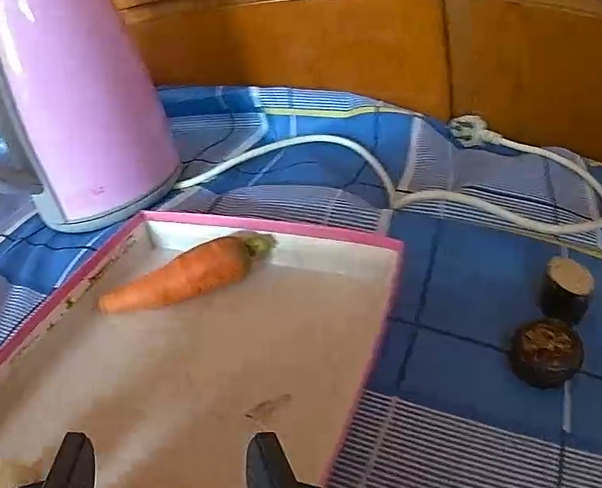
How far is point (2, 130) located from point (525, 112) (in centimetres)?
48.0

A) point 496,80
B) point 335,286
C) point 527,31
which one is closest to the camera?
point 335,286

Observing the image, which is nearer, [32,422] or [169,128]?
[32,422]

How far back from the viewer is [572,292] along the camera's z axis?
252 mm

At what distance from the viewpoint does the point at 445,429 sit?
0.697 feet

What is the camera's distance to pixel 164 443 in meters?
0.207

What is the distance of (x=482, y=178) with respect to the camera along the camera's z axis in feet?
1.265

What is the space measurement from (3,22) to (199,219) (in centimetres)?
21.4

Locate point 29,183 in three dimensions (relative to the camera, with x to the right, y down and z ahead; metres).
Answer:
(-0.216, -0.056, 0.344)

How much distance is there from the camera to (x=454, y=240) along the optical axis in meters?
0.318

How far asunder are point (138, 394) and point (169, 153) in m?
0.245

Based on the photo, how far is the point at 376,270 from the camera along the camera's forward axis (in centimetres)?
28.6

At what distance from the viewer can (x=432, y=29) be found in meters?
0.426

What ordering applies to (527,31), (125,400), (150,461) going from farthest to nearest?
(527,31), (125,400), (150,461)

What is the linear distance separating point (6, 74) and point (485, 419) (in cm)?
38.7

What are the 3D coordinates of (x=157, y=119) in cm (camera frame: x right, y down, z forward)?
(-11.9, -11.1, 39.5)

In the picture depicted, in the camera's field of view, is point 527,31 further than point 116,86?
Yes

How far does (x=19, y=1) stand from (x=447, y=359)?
37.1cm

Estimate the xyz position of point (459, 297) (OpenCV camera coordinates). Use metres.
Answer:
(0.099, 0.029, 0.284)

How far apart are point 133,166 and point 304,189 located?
141 mm

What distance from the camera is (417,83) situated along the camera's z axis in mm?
464

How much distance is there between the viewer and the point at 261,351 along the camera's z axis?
253mm

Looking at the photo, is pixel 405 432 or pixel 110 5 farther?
pixel 110 5
